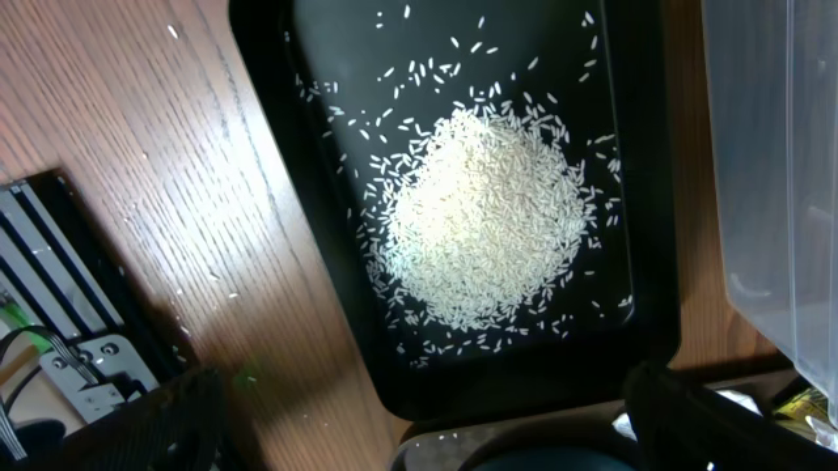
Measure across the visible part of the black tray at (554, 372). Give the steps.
Physical span ≈ 21.3 cm
Opposite edges: (305, 212), (670, 192)
Span in pixels = √((670 − 305)² + (212 − 192)²) = 366 px
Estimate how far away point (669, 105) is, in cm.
22.8
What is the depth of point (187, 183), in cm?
26.1
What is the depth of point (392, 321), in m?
0.294
